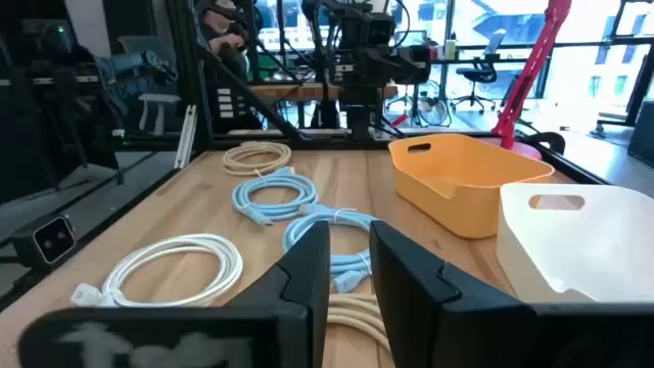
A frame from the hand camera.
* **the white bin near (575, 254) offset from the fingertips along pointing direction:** 21.7 centimeters
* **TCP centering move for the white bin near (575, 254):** 26.6 centimeters right, 14.6 centimeters down
